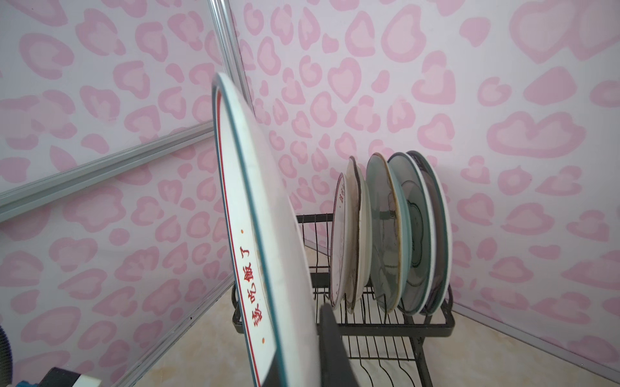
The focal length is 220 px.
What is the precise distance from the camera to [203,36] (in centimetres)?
50.0

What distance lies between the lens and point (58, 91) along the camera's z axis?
13.73 inches

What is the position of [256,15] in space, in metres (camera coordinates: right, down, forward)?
(-0.113, -0.371, 0.480)

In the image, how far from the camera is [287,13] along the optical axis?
1.449 ft

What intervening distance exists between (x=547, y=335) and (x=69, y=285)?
935 millimetres

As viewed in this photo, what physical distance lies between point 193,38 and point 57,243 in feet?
1.513

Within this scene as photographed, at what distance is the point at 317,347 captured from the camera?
0.071 metres

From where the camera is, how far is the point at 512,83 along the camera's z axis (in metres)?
0.307

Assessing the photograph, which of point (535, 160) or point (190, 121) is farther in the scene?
point (190, 121)

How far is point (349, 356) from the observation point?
1.433ft

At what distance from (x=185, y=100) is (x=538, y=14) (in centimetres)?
61.4

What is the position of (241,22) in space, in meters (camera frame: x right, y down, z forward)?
(-0.154, -0.377, 0.506)

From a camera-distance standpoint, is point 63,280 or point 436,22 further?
point 63,280

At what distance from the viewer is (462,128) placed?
36.3cm

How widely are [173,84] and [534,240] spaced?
2.483 feet

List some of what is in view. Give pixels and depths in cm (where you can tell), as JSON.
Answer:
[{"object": "black wire dish rack", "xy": [386, 325]}, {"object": "white plate", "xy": [264, 235], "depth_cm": 6.5}]

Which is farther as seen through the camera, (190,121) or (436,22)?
(190,121)

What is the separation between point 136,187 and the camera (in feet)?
1.511
